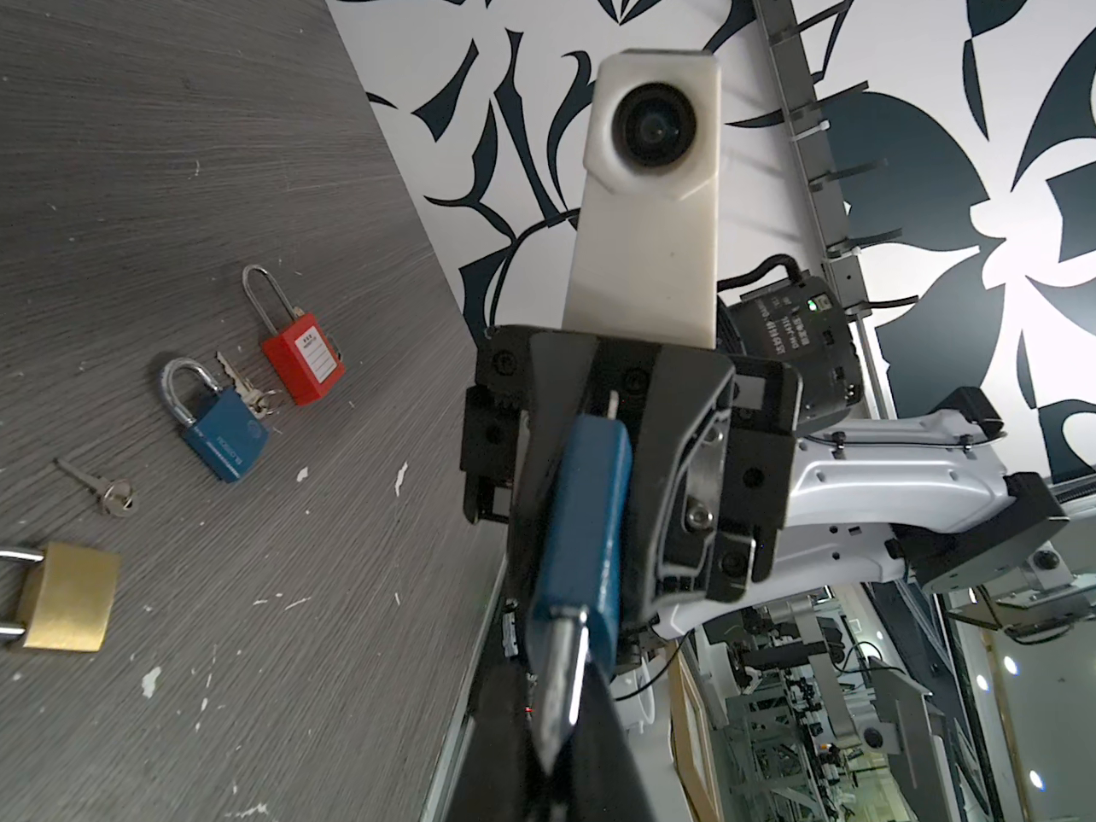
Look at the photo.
1. If paint floods the photo upward from the bottom, does the brass padlock at (x=63, y=615) stay clear of it longer than the blue padlock at (x=228, y=436)?
no
2. If I crop a thin strip at a time from the left side, which of the brass padlock at (x=63, y=615) or the blue padlock at (x=228, y=436) stays in the picture longer?
the blue padlock
3. If a grayscale depth render shows close things white and distant things black, which would be whiter, the brass padlock at (x=63, y=615) or the red padlock at (x=308, y=362)?
the brass padlock
4. If the picture were mirrored vertically, on which side of the brass padlock at (x=63, y=615) would the red padlock at (x=308, y=362) show up, right or left?
right
5. Relative to the red padlock at (x=308, y=362), does the brass padlock at (x=63, y=615) belong to the background or the foreground of the shot?
the foreground
6. With a dark bar growing down from the image's top, would the red padlock at (x=308, y=362) stay uncovered longer than the brass padlock at (x=63, y=615)?
no
